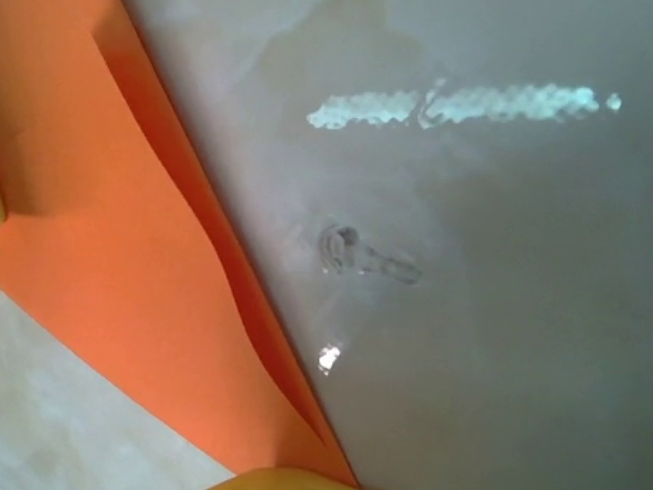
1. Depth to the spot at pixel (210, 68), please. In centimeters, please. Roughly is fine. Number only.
8
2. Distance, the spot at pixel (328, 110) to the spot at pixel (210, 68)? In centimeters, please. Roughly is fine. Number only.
2
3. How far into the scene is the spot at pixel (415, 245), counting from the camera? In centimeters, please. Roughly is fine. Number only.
7
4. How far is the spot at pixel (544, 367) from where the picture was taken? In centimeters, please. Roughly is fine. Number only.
6
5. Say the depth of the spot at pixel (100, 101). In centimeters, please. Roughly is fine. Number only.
9
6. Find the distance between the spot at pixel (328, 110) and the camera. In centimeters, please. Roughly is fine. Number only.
7
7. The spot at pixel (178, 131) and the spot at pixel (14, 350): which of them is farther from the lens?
spot at pixel (14, 350)
